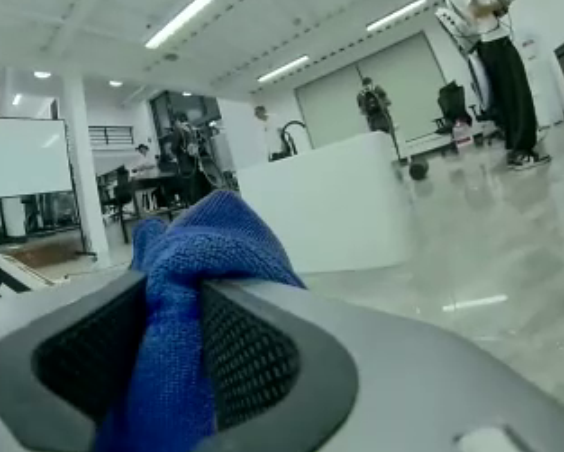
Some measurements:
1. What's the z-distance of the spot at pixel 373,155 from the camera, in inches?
The camera is 45.9in from the spot at pixel 373,155.
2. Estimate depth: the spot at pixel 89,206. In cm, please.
It's 276.2cm away.
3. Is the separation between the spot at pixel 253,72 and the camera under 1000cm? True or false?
True
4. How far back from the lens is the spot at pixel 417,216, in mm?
The spot at pixel 417,216 sits about 1846mm away.
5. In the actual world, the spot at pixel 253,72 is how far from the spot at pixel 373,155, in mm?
Roughly 4753mm.
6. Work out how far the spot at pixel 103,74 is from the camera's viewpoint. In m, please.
2.967m.
